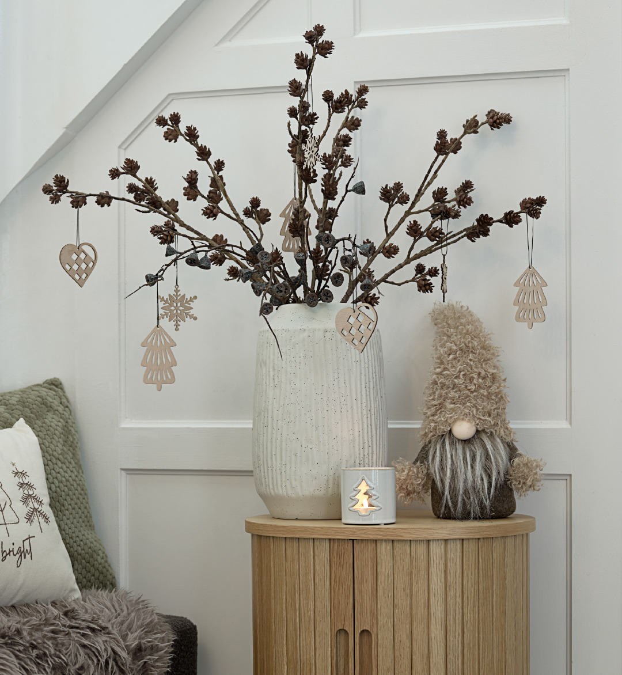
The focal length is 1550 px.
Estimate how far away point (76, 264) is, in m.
2.50
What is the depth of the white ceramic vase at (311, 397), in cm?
236.7
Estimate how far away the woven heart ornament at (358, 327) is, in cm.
228.3
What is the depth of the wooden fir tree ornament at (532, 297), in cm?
251.0
